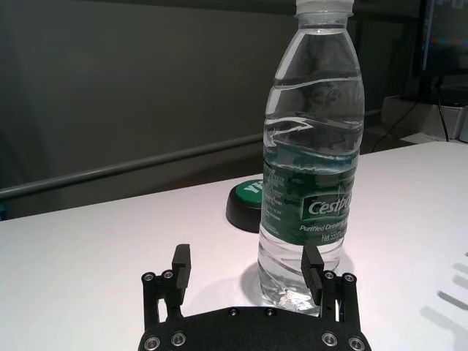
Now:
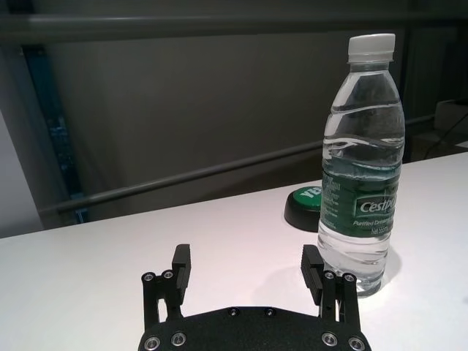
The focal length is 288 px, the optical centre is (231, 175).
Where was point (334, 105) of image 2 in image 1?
[277, 77]
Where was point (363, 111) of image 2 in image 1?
[314, 84]
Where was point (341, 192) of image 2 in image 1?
[285, 189]
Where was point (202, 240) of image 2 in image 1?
[124, 245]
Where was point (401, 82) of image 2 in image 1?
hidden
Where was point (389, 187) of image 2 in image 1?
[344, 182]
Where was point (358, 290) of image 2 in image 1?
[305, 307]
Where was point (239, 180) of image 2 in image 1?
[187, 171]
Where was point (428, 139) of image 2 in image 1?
[375, 132]
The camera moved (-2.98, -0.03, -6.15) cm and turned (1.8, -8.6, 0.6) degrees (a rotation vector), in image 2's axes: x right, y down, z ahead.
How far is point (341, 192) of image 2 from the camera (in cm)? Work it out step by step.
Same point in image 1: (285, 189)
Lens distortion: small
Corrected for the turn = (285, 189) rotated by (-1.8, 8.6, -0.6) degrees = (332, 198)
Parallax in x = 332 - 341 = -9 px, too small to triangulate
Estimated depth ~ 24.4 cm
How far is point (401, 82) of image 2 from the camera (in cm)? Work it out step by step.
Same point in image 1: hidden, so can't triangulate
Estimated depth ~ 106.6 cm
